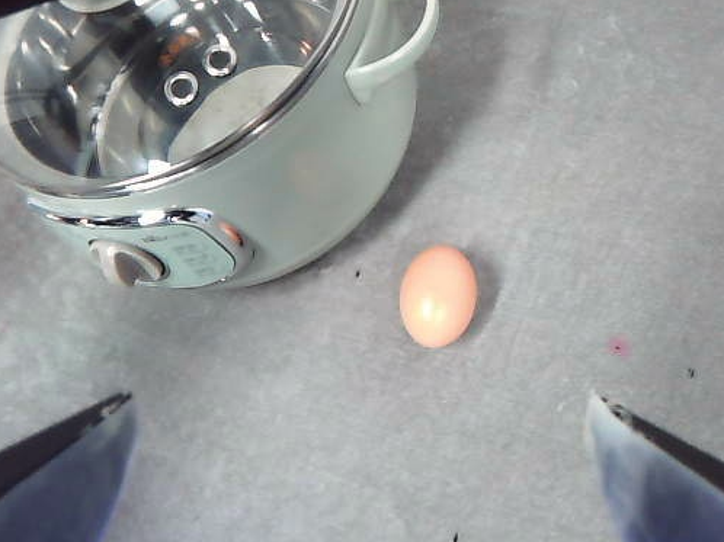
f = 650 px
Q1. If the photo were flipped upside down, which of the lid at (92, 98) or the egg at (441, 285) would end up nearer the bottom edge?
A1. The lid.

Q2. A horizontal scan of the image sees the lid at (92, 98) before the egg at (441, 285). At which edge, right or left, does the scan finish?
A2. Right.

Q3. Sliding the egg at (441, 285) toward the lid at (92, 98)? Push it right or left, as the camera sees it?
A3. Left.

